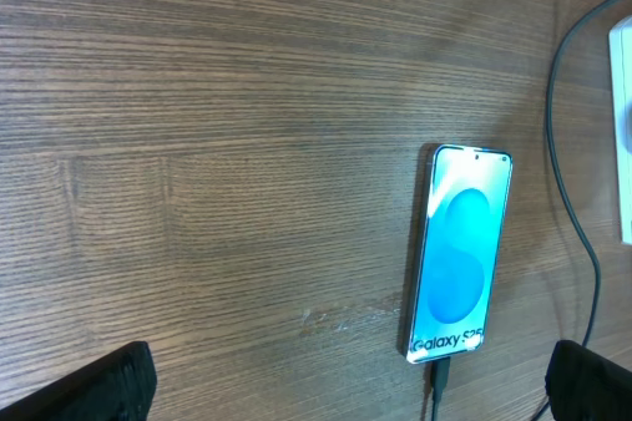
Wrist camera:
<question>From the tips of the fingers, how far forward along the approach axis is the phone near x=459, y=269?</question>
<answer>Around 16.1 centimeters.</answer>
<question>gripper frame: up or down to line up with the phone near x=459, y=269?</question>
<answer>Down.</answer>
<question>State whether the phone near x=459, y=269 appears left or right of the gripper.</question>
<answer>Right.</answer>
